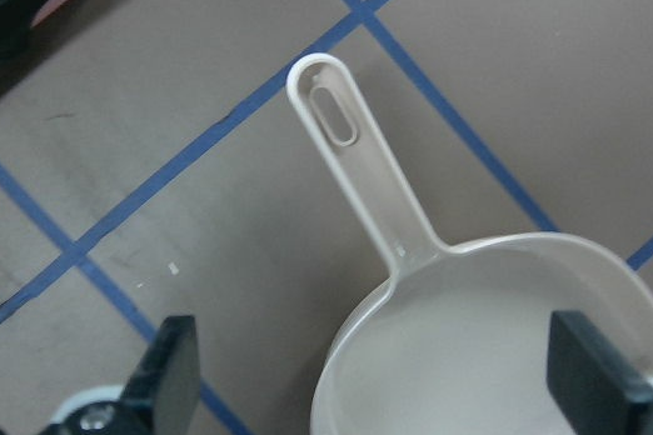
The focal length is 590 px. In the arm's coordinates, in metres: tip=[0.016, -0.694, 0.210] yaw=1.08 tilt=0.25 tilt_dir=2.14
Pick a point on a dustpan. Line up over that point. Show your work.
Dustpan: pixel (433, 390)
Where the gripper would land: (314, 241)
Offset right in the picture ≈ 0.074 m
Offset up in the picture ≈ -0.096 m
Picture right, in the arm's axes = (cos(yaw), sin(yaw)) = (cos(1.08), sin(1.08)) = (0.471, 0.882)
Picture up, in the arm's axes = (-sin(yaw), cos(yaw)) = (-0.882, 0.471)
Move = offset right × picture right + offset up × picture up = 0.074 × (0.471, 0.882) + (-0.096) × (-0.882, 0.471) = (0.120, 0.020) m
New position = tip + move = (0.016, -0.694) + (0.120, 0.020) = (0.136, -0.674) m
Distance to move = √(0.120² + 0.020²) = 0.122 m
Already lined up (within 0.02 m)? 0.122 ≥ 0.02, so no
